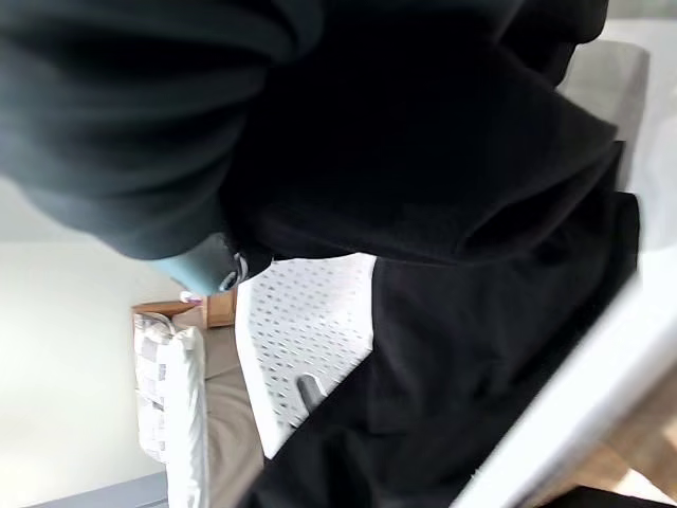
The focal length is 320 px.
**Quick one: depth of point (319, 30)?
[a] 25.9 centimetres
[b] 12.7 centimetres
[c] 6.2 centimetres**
c

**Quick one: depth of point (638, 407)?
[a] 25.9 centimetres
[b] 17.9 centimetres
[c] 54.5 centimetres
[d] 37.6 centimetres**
b

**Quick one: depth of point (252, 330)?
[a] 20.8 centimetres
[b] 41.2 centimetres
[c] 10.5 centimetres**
b

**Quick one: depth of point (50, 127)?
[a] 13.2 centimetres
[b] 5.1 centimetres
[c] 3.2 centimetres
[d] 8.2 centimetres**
b

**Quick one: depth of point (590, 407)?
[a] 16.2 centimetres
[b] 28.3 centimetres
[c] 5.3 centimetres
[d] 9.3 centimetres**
a

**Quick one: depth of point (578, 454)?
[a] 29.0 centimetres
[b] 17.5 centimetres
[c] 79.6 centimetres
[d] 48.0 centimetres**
b

